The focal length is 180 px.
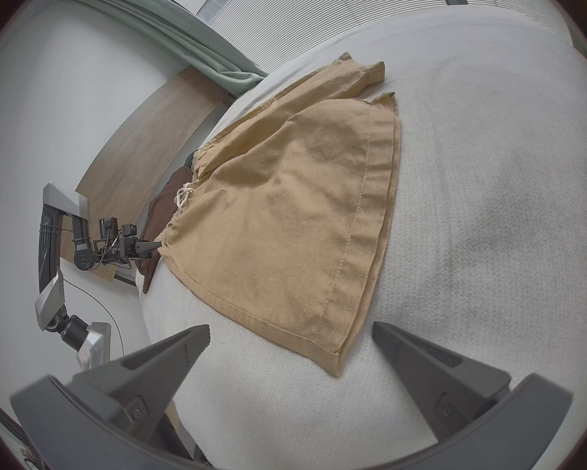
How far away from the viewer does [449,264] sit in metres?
0.065

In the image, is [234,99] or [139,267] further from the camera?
[234,99]

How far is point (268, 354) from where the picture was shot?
102mm

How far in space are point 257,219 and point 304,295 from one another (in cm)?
9.4

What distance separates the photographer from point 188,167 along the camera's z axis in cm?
51.6

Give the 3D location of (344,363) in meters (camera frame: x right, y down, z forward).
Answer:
(0.026, 0.064, 0.074)

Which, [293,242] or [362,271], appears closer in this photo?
[362,271]

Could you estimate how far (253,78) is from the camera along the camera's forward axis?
3.027 ft

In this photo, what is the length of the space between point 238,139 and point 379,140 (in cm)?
22.7

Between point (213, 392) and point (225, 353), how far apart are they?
43 mm

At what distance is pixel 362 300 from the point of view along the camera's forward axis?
85 mm

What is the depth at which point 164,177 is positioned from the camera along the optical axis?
0.844 m

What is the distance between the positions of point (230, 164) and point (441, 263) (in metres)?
0.255

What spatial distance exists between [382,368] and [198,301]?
201 mm

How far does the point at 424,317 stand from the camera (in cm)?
6.3

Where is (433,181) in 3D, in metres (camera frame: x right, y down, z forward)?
(0.082, -0.032, 0.085)

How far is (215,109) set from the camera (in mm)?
1045

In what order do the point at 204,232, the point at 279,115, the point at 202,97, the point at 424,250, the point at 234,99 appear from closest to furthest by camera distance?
the point at 424,250
the point at 279,115
the point at 204,232
the point at 202,97
the point at 234,99

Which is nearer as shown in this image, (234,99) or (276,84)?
(276,84)

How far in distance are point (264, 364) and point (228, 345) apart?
1.81 inches

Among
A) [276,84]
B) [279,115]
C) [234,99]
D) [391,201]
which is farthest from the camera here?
[234,99]

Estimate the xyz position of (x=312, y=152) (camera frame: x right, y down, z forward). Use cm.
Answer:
(1.8, -8.1, 16.3)

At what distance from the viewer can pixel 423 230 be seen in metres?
0.079
